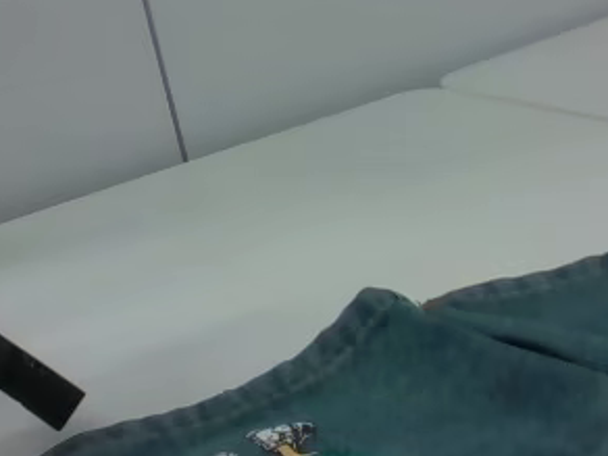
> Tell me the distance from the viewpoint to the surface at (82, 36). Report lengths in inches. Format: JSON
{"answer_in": 35.1}
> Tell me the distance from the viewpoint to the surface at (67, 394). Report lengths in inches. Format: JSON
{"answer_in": 20.2}
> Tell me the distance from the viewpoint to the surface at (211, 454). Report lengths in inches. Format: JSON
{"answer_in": 19.1}
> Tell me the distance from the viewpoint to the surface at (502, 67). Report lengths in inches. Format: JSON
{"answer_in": 38.4}
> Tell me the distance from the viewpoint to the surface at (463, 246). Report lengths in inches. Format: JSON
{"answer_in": 25.7}
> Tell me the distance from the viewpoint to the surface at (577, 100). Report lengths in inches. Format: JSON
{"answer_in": 33.4}
